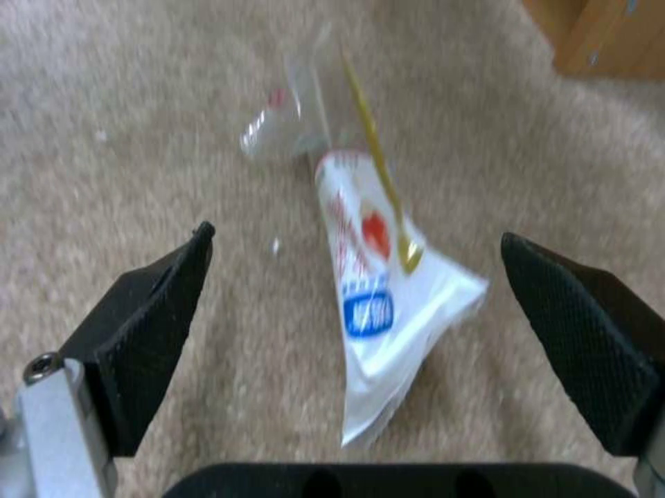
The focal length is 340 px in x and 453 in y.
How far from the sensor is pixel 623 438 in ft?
0.237

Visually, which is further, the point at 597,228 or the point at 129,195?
the point at 597,228

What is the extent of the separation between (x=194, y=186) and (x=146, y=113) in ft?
0.148

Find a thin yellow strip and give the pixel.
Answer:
(377,160)

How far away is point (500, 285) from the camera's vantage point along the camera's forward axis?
6.70 inches

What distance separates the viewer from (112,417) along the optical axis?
0.073m

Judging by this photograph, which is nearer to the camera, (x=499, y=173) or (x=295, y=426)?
(x=295, y=426)

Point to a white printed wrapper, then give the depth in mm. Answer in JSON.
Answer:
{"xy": [377, 290], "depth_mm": 110}

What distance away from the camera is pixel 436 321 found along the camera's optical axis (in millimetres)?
105

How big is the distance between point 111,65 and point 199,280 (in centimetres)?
13.2

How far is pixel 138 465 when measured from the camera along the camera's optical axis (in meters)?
0.113

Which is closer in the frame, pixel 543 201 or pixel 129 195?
pixel 129 195

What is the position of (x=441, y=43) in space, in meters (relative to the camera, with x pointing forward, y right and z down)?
(0.249, 0.080, -0.115)

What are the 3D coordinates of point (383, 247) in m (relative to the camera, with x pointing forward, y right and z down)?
(0.115, 0.017, 0.000)

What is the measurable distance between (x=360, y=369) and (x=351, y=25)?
199mm

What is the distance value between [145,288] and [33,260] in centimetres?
8.2

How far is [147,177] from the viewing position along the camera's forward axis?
0.513ft

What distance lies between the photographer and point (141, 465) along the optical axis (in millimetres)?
113

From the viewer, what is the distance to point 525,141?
22.0 centimetres
